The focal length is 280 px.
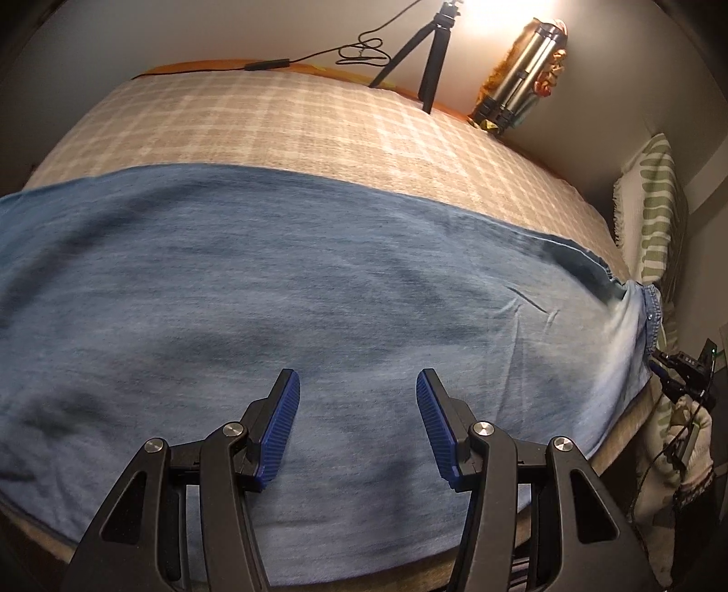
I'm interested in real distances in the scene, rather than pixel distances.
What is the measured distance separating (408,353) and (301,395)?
0.201 feet

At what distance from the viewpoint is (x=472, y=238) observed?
21.8cm

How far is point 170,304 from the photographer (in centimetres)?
11.7

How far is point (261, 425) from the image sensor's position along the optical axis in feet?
0.249

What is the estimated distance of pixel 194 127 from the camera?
191 mm

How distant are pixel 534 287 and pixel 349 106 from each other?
28.7 cm

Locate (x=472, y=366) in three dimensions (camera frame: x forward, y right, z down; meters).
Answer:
(0.157, 0.065, 0.042)

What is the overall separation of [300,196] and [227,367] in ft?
0.383

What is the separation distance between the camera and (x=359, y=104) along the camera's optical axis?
0.978ft

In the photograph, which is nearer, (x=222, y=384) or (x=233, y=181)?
(x=222, y=384)

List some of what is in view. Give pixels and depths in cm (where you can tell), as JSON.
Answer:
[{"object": "light tripod", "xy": [435, 61]}, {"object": "plaid bed cover", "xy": [282, 122], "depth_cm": 22.6}]

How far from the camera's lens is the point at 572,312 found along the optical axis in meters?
0.242

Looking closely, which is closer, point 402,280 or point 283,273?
point 283,273

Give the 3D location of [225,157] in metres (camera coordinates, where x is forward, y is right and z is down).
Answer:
(0.182, -0.108, -0.109)

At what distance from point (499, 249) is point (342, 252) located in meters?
0.148

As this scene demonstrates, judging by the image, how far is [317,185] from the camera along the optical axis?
0.183 m

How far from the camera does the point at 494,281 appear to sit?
0.669ft

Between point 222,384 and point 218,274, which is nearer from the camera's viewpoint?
point 222,384
